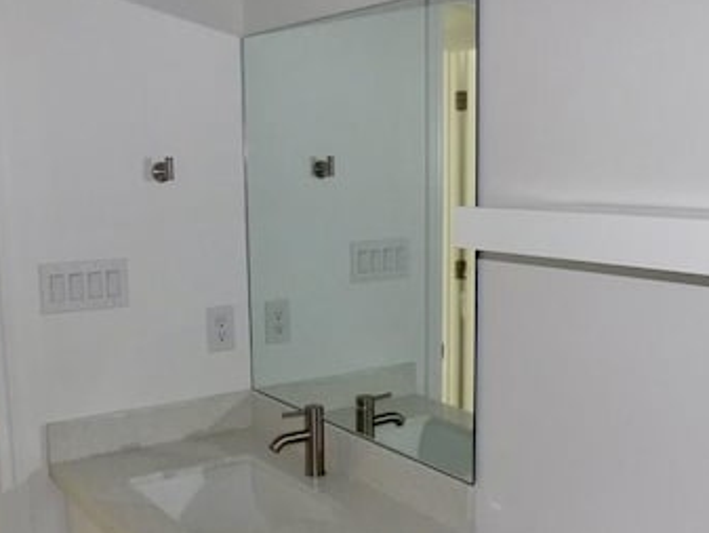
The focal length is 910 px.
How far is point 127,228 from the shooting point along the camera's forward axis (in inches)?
89.9

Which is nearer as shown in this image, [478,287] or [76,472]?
[478,287]

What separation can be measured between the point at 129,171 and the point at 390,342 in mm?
769

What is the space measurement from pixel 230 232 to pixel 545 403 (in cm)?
113

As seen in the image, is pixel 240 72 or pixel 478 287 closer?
pixel 478 287

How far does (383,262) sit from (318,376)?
0.39 meters

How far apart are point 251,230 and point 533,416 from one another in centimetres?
109

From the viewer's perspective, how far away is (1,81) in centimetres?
210

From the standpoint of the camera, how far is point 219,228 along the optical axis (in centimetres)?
242

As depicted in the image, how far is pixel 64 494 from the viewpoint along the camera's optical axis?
224 centimetres

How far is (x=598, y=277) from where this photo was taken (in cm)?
147

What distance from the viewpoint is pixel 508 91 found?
162 cm

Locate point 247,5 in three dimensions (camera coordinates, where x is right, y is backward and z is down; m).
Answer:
(-0.27, -2.39, -0.67)

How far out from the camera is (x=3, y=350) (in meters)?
2.16

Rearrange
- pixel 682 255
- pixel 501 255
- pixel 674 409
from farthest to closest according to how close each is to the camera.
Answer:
pixel 501 255 > pixel 674 409 > pixel 682 255

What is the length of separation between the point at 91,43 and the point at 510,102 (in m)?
1.09

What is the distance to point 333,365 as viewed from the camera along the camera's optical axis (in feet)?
7.49

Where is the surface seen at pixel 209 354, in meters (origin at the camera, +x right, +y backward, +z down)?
(-0.38, -2.44, 0.24)

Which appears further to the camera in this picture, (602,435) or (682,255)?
(602,435)

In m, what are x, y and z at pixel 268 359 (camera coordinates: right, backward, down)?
(-0.23, -2.48, 0.25)

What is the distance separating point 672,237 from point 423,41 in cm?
90

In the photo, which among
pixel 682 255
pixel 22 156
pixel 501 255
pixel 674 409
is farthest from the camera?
pixel 22 156

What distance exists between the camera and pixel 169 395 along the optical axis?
2396 millimetres
